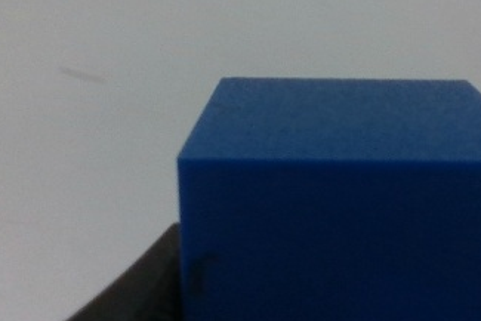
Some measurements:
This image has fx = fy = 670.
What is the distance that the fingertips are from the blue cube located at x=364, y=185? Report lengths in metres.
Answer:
Close to 0.035 metres.
